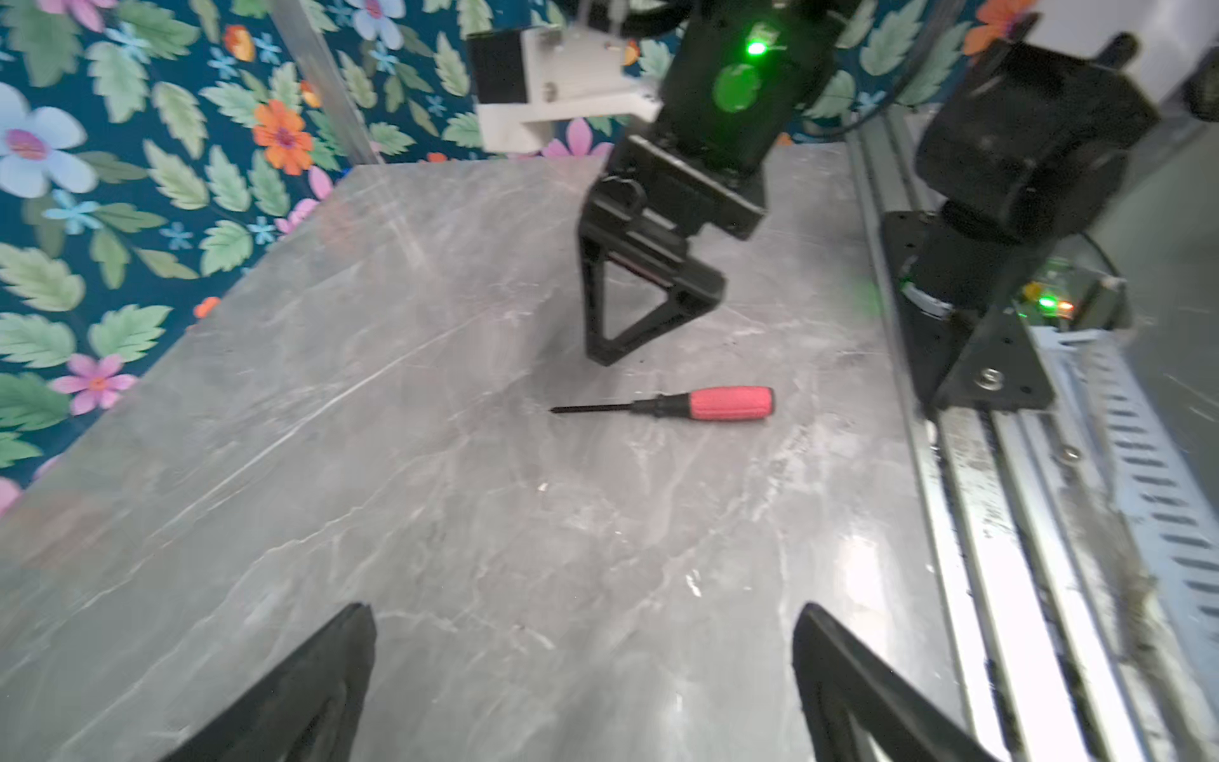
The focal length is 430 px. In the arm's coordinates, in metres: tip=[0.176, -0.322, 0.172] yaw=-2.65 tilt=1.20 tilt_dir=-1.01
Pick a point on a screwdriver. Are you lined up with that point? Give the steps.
Screwdriver: at (721, 403)
Where the gripper would land if it went straight down: (650, 714)
Gap right in the image ≈ 0.066 m
Gap up in the image ≈ 0.162 m
Image right, in the arm's axes = (cos(yaw), sin(yaw)) = (cos(-2.65), sin(-2.65)) = (-0.882, -0.472)
Image up, in the arm's axes = (-sin(yaw), cos(yaw)) = (0.472, -0.882)
Move = gap right × image right + gap up × image up = 0.066 × (-0.882, -0.472) + 0.162 × (0.472, -0.882) = (0.018, -0.174) m
Goal = tip + move = (0.176, -0.322) + (0.018, -0.174) = (0.194, -0.496) m
Length of the move = √(0.018² + (-0.174)²) = 0.175 m
Lined up (within 0.02 m)? 0.175 ≥ 0.02, so no
